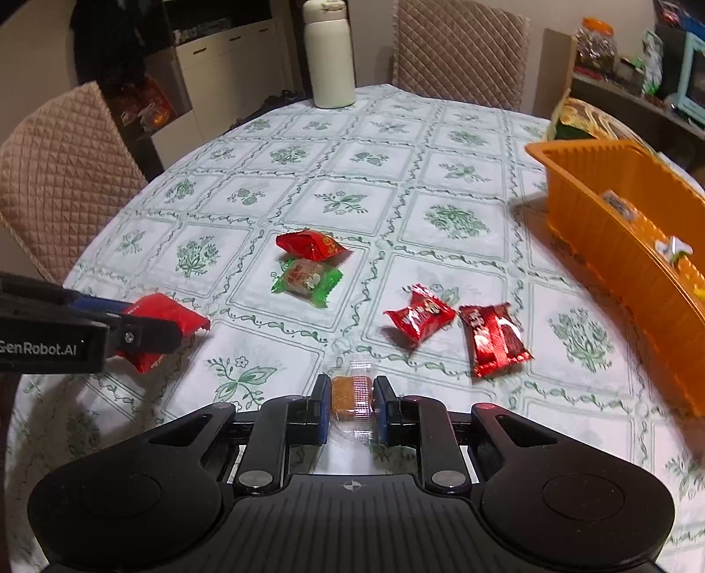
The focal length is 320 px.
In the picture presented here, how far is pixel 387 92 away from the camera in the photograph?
0.499 metres

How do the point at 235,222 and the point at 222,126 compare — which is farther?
the point at 222,126

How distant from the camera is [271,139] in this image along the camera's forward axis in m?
0.392

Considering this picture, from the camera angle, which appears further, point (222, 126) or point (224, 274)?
point (222, 126)

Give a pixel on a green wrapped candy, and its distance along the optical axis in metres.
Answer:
(306, 280), 0.207 metres

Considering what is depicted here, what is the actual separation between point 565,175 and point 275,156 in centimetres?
30.9

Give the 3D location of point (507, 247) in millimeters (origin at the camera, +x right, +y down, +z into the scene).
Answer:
(119, -43, 229)

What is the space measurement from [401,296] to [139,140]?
2123mm

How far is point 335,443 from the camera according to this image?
15.8cm

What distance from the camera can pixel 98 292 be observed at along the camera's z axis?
248 millimetres

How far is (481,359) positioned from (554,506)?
0.129 meters

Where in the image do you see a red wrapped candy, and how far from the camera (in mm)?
[311, 245], 221 mm

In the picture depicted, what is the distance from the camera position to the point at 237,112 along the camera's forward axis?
2.143 meters

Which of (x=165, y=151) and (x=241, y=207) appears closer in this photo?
(x=241, y=207)

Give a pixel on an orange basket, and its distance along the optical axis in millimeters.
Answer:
(617, 269), 179 millimeters

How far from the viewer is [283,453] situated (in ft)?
0.220

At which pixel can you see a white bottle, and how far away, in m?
(328, 53), 0.378 m

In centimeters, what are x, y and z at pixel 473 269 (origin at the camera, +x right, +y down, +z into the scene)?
(8.5, -2.4, 21.8)

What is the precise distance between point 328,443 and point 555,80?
1094 mm

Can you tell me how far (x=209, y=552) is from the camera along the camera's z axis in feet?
0.119

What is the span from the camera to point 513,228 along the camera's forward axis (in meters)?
0.243
